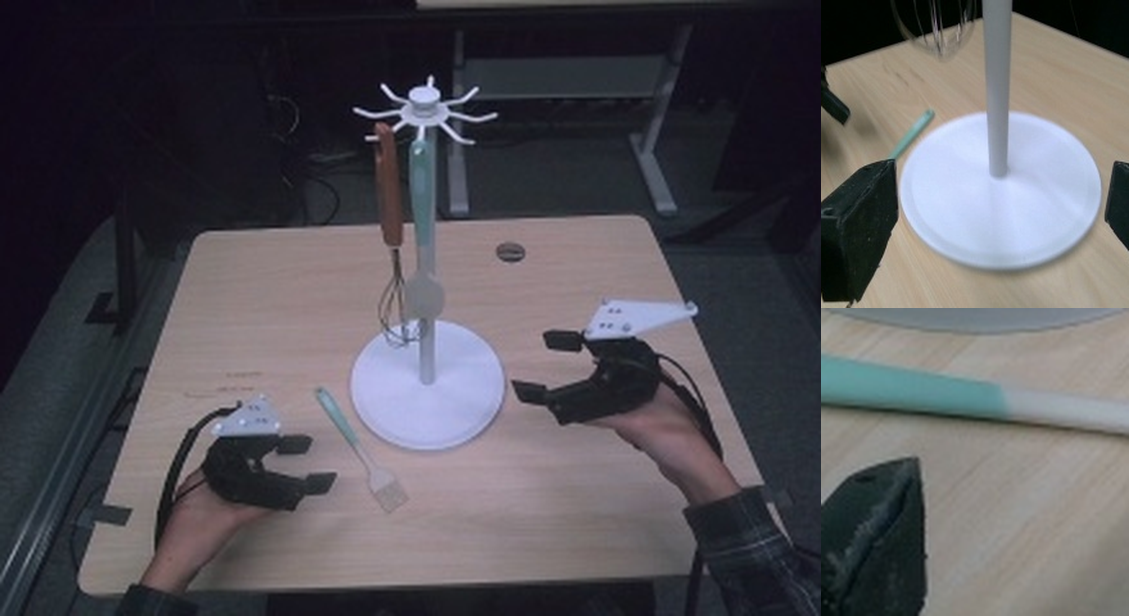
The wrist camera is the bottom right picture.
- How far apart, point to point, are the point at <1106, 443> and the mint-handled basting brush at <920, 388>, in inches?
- 1.9 in
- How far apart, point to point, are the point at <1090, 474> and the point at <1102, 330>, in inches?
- 1.9 in
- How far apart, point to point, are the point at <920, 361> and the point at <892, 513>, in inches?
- 3.8 in
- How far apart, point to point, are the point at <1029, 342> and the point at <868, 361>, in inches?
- 1.7 in
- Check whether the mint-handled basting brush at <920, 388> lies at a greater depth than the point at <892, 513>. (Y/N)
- Y
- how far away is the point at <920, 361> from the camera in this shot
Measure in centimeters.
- 17.6 cm
